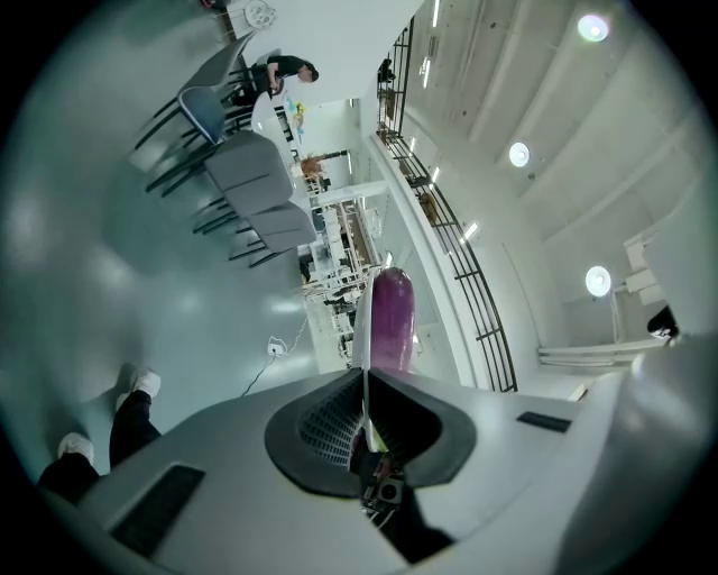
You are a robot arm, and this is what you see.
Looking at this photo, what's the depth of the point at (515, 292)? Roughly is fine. approx. 3.4 m
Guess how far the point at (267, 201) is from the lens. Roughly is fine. approx. 0.8 m
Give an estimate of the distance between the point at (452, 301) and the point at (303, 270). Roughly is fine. approx. 3.0 m
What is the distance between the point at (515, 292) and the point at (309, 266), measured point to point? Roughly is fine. approx. 5.0 m
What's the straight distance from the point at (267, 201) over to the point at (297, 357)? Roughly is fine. approx. 2.1 m
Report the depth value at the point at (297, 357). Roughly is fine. approx. 2.2 m
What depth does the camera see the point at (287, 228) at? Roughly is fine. approx. 1.1 m
